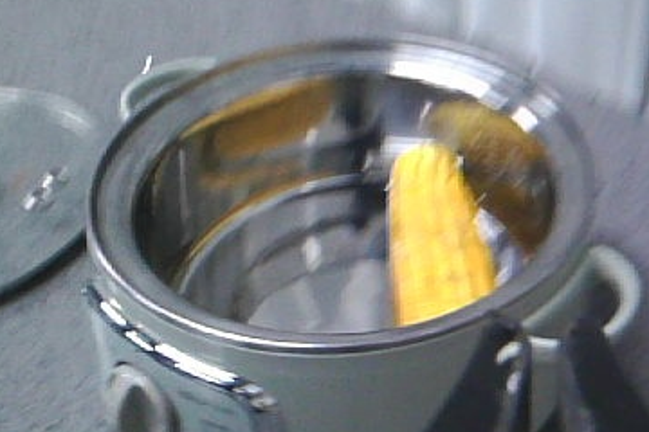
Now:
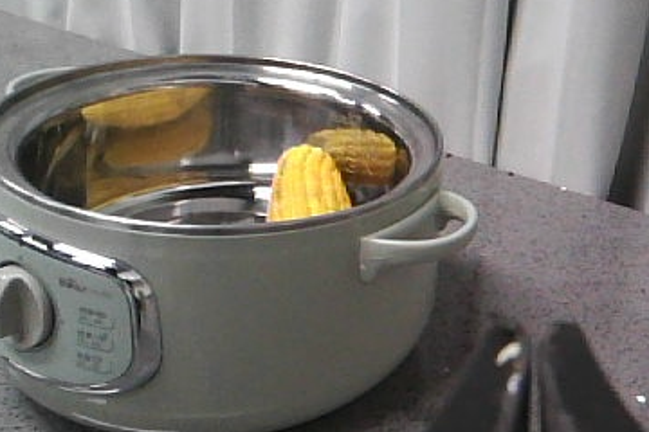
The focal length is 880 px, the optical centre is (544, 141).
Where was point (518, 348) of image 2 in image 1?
on the gripper
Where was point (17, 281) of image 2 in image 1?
[136, 388]
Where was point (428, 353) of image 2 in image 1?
hidden
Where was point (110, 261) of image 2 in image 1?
[229, 375]
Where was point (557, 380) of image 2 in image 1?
on the gripper
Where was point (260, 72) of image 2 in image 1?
[388, 57]
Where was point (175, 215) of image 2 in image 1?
[305, 222]
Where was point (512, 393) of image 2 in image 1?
on the gripper
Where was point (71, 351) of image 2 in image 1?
out of view
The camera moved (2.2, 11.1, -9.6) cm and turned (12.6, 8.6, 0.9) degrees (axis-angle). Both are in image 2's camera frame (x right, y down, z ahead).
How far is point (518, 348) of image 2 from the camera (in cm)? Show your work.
Match in image 1: it moves with the camera, so can't triangulate
Estimated depth ≈ 10.0 cm
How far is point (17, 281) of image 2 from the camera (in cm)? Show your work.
Match in image 1: (136, 388)
Lens distortion: small
Corrected for the turn = (136, 388) rotated by (-12.6, -8.6, -0.9) degrees = (-85, 660)
Disparity in y = 660 - 281 = 379 px
Pixels from centre = 660 - 141 = 519 px
Depth = (focal length · move down - pixels from centre · move ahead) / disparity = (880 · 11.1 - 519 · (-9.6)) / 379 = (9768 - (-4982.4)) / 379 = 14750.4 / 379 = 38.9 cm
